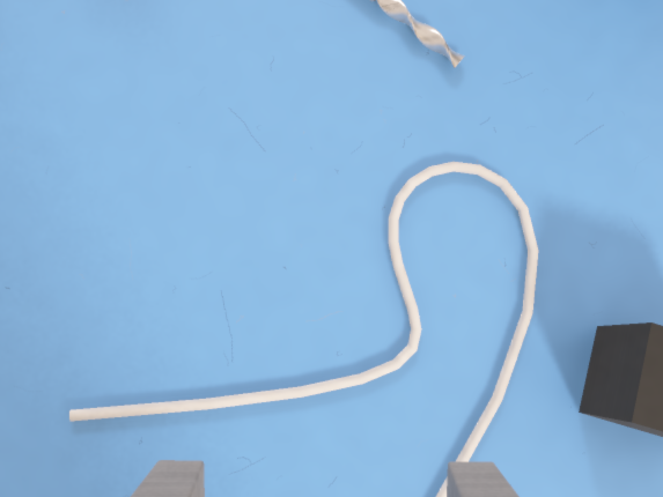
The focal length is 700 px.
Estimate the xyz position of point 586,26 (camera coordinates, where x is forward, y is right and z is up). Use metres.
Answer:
(0.278, 0.102, 0.089)

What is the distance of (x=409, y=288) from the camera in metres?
0.250

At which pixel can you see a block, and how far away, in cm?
(647, 380), 22.2 cm

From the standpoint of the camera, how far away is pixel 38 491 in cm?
22.9

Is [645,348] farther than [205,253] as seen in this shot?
No

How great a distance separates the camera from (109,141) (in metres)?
0.248

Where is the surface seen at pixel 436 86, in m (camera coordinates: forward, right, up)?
(0.266, 0.040, 0.062)

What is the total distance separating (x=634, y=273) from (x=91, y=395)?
0.664 feet

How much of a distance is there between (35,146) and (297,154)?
0.304ft

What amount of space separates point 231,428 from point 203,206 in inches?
3.08

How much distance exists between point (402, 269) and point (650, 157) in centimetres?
11.1

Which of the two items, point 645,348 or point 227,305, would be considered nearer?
point 645,348

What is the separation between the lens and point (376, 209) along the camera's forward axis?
0.256 metres

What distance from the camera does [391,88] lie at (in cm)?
26.4

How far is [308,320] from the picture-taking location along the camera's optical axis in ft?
0.812

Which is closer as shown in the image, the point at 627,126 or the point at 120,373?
the point at 120,373

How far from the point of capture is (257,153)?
0.254 metres

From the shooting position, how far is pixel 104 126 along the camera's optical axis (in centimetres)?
24.9
